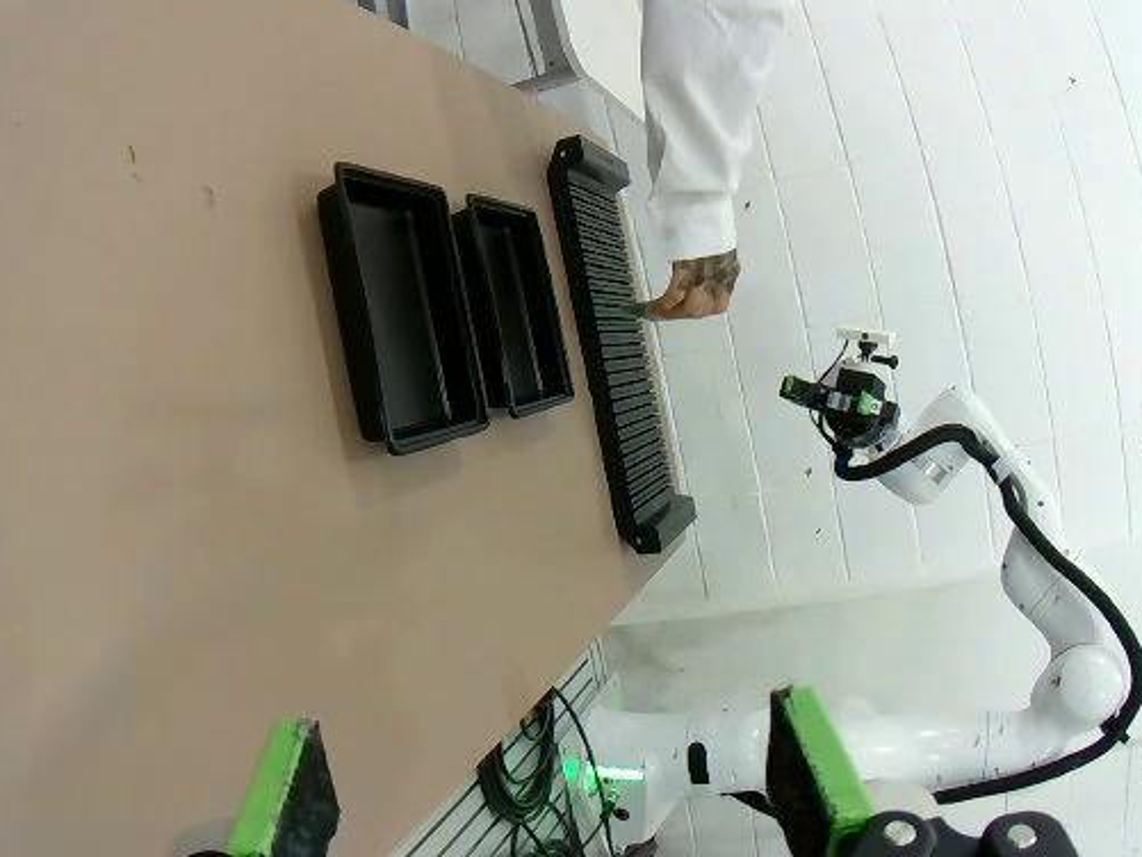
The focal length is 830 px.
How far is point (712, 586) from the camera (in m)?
2.166
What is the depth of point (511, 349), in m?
0.723
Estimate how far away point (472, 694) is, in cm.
59.3
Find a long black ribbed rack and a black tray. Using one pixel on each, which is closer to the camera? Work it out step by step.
Long black ribbed rack: pixel (586, 176), depth ≈ 90.9 cm
Black tray: pixel (384, 222), depth ≈ 56.9 cm
Compare the depths: 56.9 < 90.9
Answer: black tray
